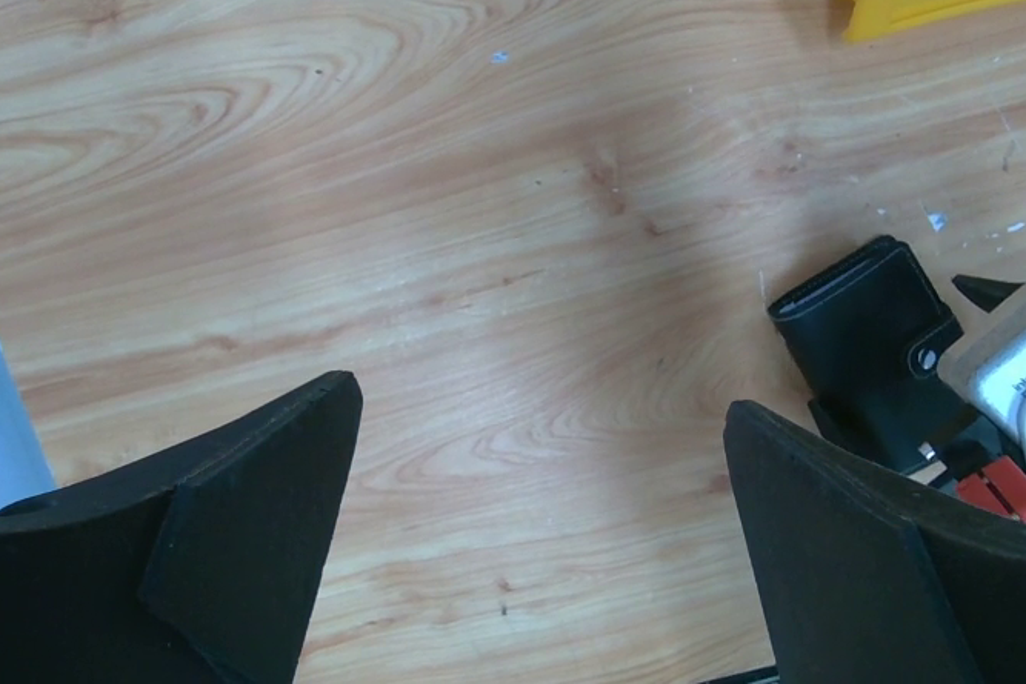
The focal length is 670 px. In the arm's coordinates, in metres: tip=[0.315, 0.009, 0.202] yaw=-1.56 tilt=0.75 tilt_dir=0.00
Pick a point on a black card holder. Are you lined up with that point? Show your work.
Black card holder: pixel (868, 326)
Where the gripper would land if lowered vertically: (534, 311)
Gap right in the image ~ 0.156 m
Gap up in the image ~ -0.002 m
Image right, in the arm's axes = (cos(yaw), sin(yaw)) = (cos(-1.56), sin(-1.56)) = (0.011, -1.000)
Image up, in the arm's axes = (-sin(yaw), cos(yaw)) = (1.000, 0.011)
Move = gap right * image right + gap up * image up = 0.156 * (0.011, -1.000) + (-0.002) * (1.000, 0.011) = (0.000, -0.156) m
New position = tip + move = (0.315, 0.009) + (0.000, -0.156) = (0.315, -0.147) m
Distance to move = sqrt(0.000**2 + (-0.156)**2) = 0.156 m
Lined up (within 0.02 m)? 0.156 >= 0.02, so no
